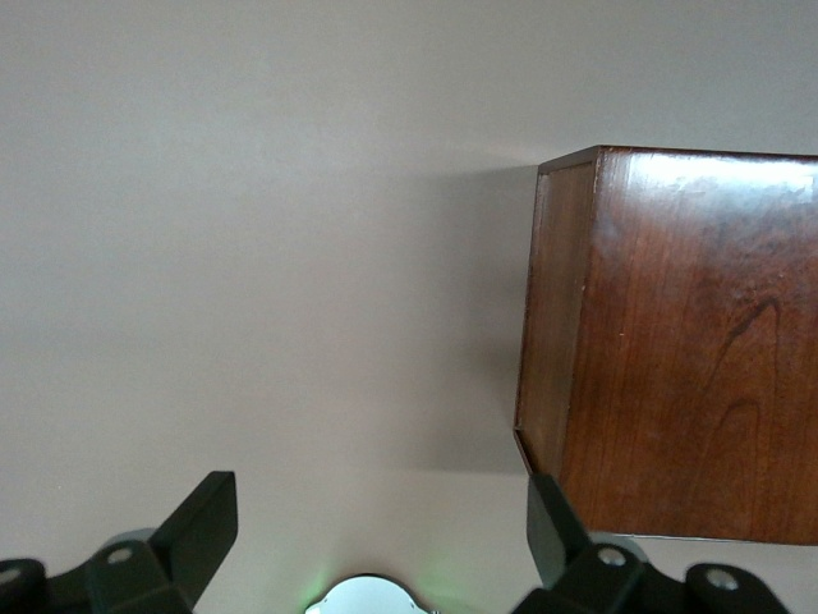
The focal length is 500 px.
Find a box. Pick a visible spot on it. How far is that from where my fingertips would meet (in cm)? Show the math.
Where the fingertips would meet: pixel (381, 499), depth ≈ 16.4 cm
Box: pixel (678, 344), depth ≈ 41.6 cm
Forward = object depth - fingertip depth = 41.6 - 16.4 = 25.2 cm
Right of the fingertips ≈ 23.4 cm
Down from the fingertips ≈ -3.5 cm
Distance = √(forward² + right² + down²) = √(25.2² + 23.4² + (-3.5)²) = 34.6 cm
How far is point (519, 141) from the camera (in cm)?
58.6
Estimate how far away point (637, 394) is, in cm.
42.6
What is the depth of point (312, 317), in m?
0.637
